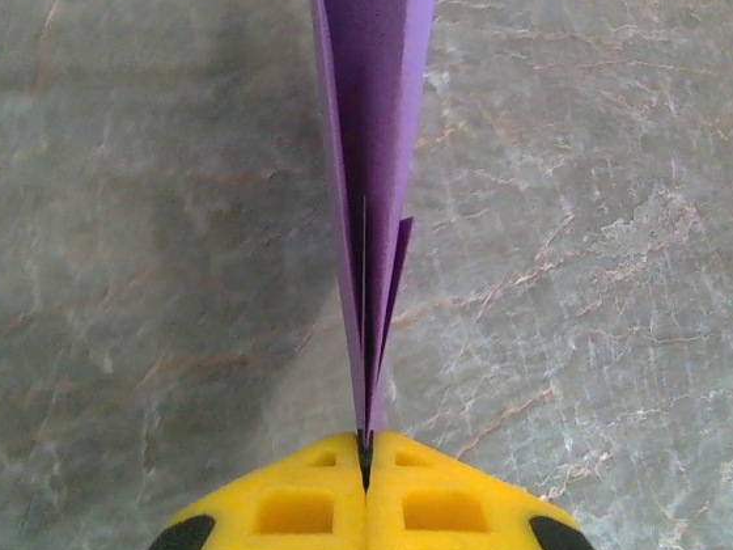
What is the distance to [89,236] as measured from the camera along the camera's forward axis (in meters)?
0.136

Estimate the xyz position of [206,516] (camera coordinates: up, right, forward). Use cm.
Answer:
(-3.1, -2.0, 6.5)

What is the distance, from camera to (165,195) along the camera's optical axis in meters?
0.147

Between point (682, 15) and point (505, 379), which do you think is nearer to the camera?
point (505, 379)

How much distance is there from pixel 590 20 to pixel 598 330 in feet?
0.552

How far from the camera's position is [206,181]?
0.154 metres

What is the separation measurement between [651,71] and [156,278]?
11.85 inches

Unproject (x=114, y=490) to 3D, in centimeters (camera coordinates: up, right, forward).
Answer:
(-5.5, -6.4, 13.1)

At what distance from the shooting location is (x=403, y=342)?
0.596 ft

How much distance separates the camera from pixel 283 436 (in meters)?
0.155

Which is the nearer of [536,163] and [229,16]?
[229,16]

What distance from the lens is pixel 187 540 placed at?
0.060m

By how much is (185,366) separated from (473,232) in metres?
0.121

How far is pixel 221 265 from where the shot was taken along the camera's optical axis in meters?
0.153

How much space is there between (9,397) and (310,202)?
3.88 inches

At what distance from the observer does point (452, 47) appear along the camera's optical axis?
0.215 meters

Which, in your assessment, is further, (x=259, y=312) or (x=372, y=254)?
(x=259, y=312)
